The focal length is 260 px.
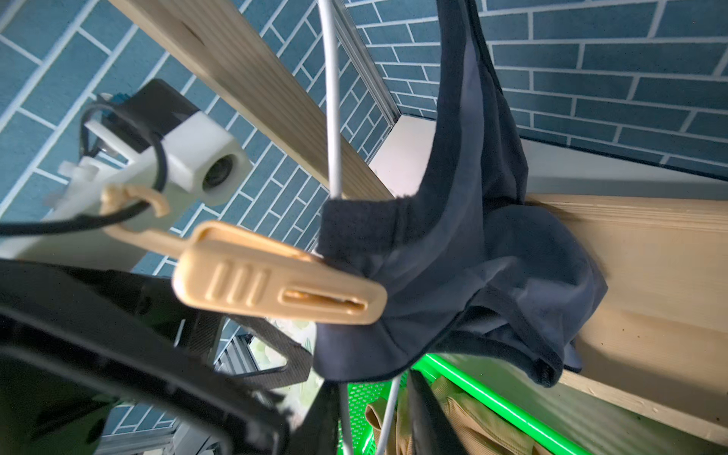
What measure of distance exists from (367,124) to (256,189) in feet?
1.12

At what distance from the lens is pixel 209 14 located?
144 millimetres

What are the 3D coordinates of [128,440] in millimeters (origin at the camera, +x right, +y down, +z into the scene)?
(-557, 442, 595)

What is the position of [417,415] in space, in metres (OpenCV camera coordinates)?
(0.016, 0.052, 0.080)

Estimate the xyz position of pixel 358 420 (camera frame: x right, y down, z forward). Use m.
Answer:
(-0.013, 0.260, 0.387)

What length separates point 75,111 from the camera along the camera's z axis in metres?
0.36

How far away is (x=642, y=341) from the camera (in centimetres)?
31.4

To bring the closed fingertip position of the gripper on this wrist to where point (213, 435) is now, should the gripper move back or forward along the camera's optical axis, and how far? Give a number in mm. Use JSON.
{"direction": "back", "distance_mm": 24}

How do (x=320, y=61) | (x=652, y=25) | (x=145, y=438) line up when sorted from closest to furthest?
(x=652, y=25) → (x=320, y=61) → (x=145, y=438)

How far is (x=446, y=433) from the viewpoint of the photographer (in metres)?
0.07

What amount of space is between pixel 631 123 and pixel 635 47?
4.46 inches

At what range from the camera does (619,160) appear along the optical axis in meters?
0.41

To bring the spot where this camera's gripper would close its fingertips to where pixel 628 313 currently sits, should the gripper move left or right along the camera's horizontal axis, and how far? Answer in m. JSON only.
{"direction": "right", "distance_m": 0.338}

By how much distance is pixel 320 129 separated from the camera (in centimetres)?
21.6

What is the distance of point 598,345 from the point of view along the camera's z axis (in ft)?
1.09

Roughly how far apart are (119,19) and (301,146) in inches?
15.30

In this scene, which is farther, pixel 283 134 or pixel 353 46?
pixel 353 46

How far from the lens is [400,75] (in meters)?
0.59

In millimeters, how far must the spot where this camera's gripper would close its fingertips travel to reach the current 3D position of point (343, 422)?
16

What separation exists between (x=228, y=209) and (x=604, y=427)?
0.69 meters

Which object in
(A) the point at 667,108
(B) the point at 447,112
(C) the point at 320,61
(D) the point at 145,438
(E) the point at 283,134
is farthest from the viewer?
(D) the point at 145,438

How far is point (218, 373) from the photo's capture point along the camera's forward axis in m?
0.07

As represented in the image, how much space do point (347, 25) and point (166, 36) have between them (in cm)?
52.7

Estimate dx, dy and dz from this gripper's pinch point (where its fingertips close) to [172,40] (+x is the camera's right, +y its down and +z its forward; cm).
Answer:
(-10.4, -14.7, 4.1)

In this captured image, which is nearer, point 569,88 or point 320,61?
point 569,88

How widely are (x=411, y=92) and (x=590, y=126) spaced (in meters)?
0.36

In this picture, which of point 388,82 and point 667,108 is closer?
point 667,108
